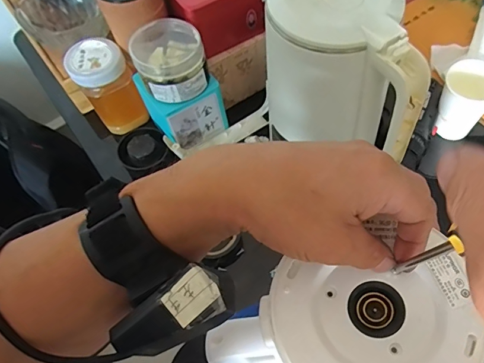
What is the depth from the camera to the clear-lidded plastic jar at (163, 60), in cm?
48.6
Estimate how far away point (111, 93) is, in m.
0.519
